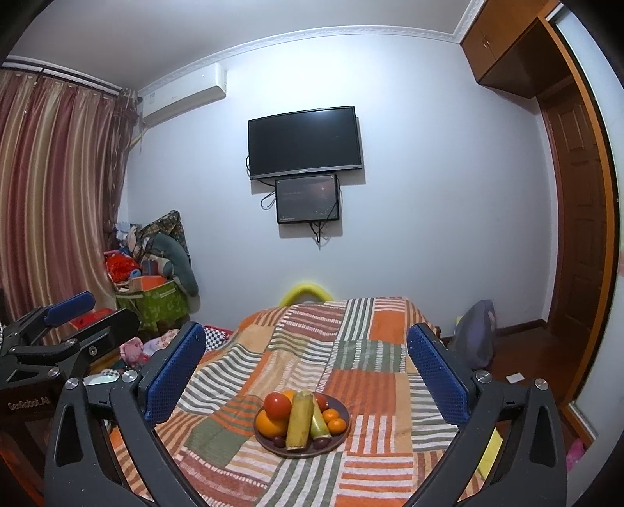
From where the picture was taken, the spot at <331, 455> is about 31.0 centimeters away.
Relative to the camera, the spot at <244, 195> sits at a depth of 159.7 centimeters.
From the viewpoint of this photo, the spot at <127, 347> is 85.4 centimeters away.
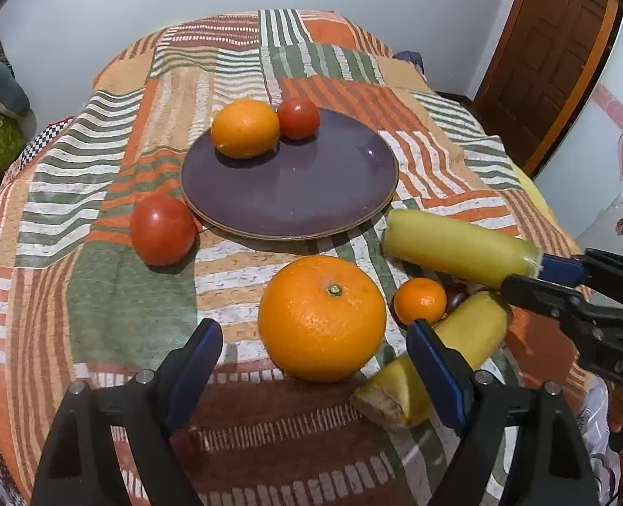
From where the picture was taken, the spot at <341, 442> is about 11.0 centimeters away.
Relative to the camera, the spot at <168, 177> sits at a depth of 21.2 centimeters.
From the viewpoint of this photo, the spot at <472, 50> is 128.1 centimeters away.
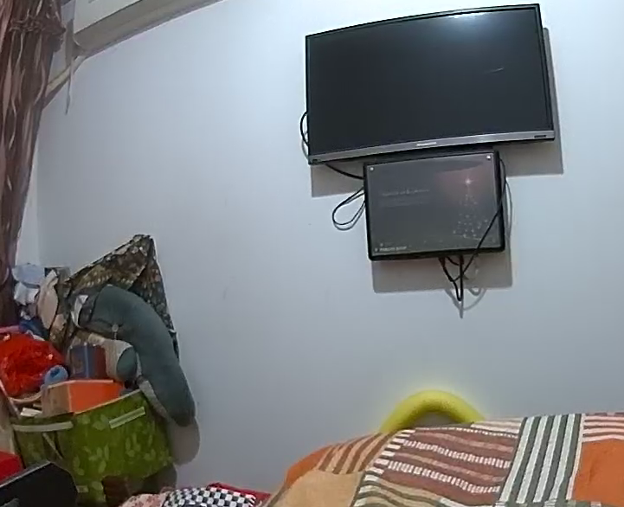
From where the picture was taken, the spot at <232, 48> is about 183.8 centimeters away.
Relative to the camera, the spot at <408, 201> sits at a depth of 150.1 centimeters.
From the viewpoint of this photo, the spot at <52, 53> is 220.1 centimeters away.
